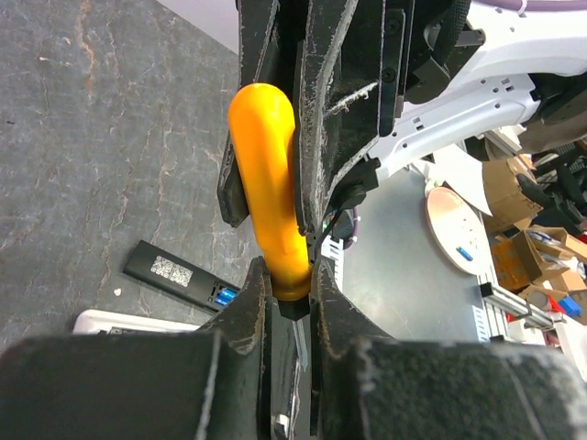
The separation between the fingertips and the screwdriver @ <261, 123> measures 7.2cm.
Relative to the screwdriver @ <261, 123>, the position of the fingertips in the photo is lower.
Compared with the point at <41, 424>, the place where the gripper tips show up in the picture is higher.
